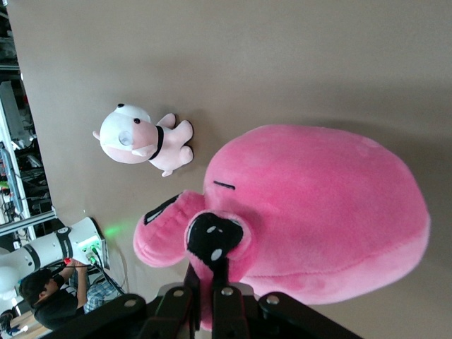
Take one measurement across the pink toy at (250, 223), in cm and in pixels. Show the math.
Physical size ~ 19.2 cm
Endpoints: (134, 248), (419, 189)
Size in pixels = sqrt((419 - 134)**2 + (248 - 189)**2) = 291 px
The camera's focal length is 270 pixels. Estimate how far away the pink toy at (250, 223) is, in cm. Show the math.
Depth = focal length * physical size / size in pixels = 270 * 19.2 / 291 = 17.8 cm
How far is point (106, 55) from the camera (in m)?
0.758
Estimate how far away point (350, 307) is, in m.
0.428
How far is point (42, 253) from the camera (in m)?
1.026
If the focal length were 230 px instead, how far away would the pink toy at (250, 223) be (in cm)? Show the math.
Depth = focal length * physical size / size in pixels = 230 * 19.2 / 291 = 15.2 cm
